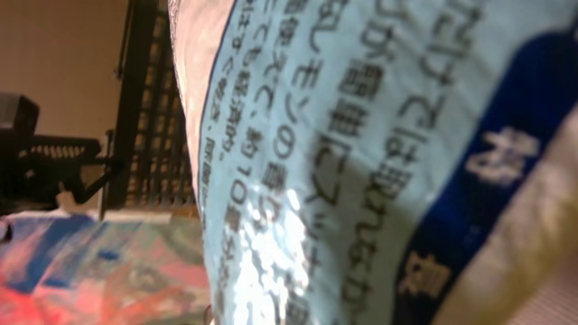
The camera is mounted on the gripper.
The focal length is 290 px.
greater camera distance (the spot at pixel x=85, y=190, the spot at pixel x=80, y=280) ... spot at pixel x=80, y=280
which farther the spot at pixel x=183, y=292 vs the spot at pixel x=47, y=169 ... spot at pixel x=183, y=292
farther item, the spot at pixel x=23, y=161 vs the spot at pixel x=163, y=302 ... spot at pixel x=163, y=302
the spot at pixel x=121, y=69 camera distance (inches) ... 16.4
